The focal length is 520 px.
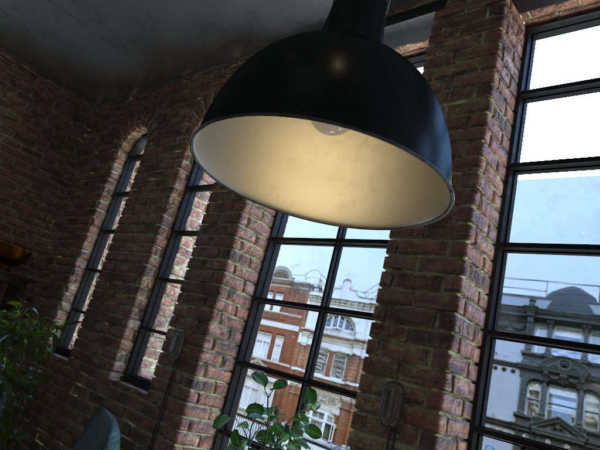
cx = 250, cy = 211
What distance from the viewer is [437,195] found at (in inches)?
41.8

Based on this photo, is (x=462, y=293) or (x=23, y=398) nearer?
(x=462, y=293)

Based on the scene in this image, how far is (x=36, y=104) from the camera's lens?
14.1 feet

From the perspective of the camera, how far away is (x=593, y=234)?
182cm

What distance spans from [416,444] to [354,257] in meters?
0.97

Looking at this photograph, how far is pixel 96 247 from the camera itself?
3922mm

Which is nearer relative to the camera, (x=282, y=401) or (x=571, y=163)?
(x=571, y=163)

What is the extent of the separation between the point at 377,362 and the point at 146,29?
8.29 ft

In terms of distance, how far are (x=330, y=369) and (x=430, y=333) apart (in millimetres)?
678

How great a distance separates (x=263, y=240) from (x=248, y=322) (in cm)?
45

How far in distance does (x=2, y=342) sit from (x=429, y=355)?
2312 mm

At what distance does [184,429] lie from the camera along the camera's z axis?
245cm

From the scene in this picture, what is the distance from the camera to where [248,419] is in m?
2.53

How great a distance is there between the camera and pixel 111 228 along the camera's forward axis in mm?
3928

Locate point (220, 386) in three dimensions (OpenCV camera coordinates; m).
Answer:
(-0.15, 0.88, 2.61)

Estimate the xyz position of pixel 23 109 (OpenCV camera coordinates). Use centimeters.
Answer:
(-187, -84, 424)

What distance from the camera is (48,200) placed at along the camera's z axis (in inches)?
172

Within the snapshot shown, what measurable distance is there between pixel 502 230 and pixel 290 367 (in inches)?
44.9

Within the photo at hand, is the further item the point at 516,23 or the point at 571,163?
the point at 516,23

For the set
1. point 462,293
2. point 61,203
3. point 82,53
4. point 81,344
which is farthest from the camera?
point 61,203

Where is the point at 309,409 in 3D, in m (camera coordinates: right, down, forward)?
(0.26, 0.86, 2.26)

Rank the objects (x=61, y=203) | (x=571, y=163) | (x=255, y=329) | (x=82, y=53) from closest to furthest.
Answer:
(x=571, y=163) < (x=255, y=329) < (x=82, y=53) < (x=61, y=203)

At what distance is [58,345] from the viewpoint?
370 cm
